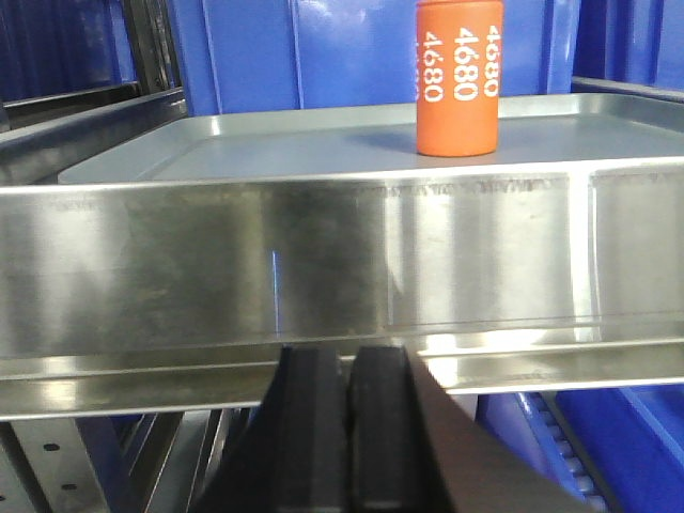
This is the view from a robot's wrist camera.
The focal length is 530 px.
is the camera less than 0.6 m away from the orange capacitor located at (459,77)
(Y/N)
Y.
For the spot at pixel (499,350) and the spot at pixel (110,138), whose distance to the camera is larger? Answer in a sentence.
Checking the spot at pixel (499,350) against the spot at pixel (110,138), the farther from the camera turns out to be the spot at pixel (110,138).
Looking at this photo, what's the depth of the spot at pixel (419,388)? Answer in a sentence.
The spot at pixel (419,388) appears at a camera distance of 0.095 m.
is the spot at pixel (429,452) more distant from the lens than the spot at pixel (211,389)
(Y/N)
N.
From where the camera stands, is the spot at pixel (314,456) or the spot at pixel (74,127) closer? Answer in a sentence.
Of the spot at pixel (314,456) and the spot at pixel (74,127), the shallower in depth is the spot at pixel (314,456).
